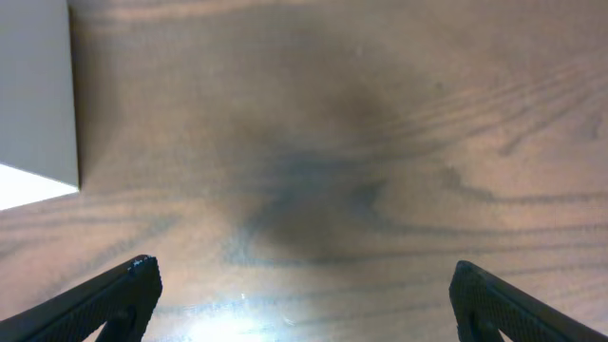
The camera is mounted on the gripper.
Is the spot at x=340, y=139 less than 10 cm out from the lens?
No.

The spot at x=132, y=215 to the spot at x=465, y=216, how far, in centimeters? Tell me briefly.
Close to 24.9 cm.

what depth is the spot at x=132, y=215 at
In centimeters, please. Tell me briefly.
Approximately 22.9 cm.

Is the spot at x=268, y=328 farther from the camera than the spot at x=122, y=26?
No.

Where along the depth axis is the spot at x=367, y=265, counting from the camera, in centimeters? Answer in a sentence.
The depth is 22.0 cm.

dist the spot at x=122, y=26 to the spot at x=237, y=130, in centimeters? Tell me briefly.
About 15.1 cm, straight-line.

